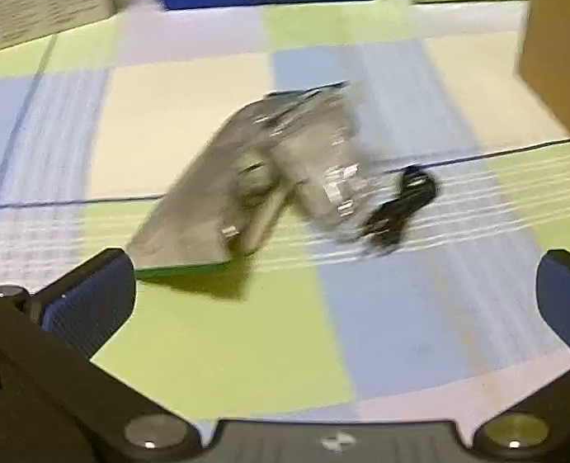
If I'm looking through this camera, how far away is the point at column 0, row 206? From the look of it, the point at column 0, row 206 is 16.1 inches from the camera.
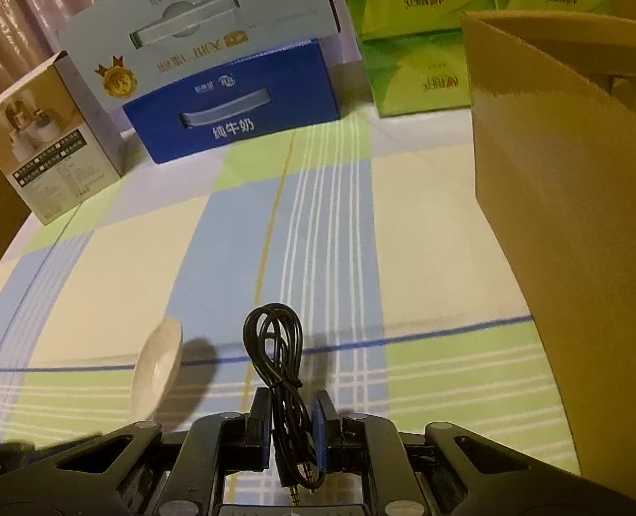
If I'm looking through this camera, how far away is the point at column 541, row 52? From the look of it, the point at column 541, row 52 is 3.9 inches from the camera.
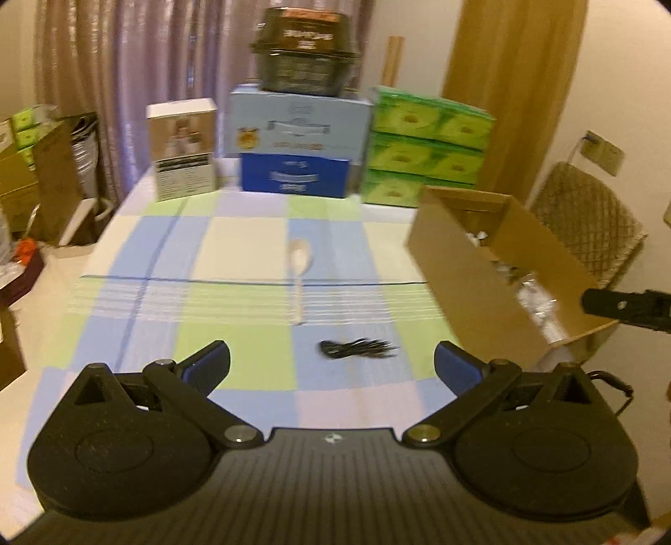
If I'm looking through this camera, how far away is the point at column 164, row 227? From the look of it, the point at column 164, row 227 is 20.1 inches from the camera.
